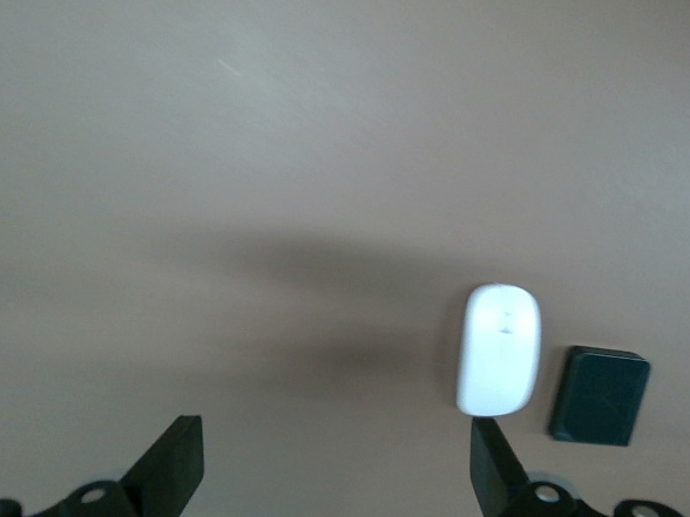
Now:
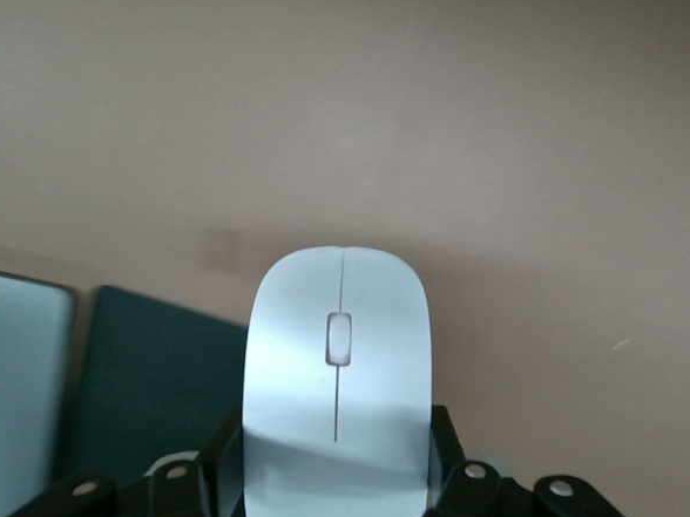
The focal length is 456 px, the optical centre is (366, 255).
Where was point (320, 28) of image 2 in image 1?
out of view
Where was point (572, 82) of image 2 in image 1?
out of view
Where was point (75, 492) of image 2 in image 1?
on the gripper
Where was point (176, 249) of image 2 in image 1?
out of view
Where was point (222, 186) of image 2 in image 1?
out of view
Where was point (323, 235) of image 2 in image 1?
out of view
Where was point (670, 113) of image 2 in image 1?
out of view
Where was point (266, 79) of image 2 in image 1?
out of view
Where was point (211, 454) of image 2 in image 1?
on the gripper
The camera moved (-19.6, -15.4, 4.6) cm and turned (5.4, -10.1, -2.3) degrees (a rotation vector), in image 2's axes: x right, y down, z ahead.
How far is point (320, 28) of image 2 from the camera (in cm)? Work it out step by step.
Same point in image 1: out of view, so can't triangulate
Depth by eye ≈ 27.9 cm
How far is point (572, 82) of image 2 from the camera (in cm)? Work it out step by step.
Same point in image 1: out of view, so can't triangulate
Depth by eye ≈ 27.4 cm
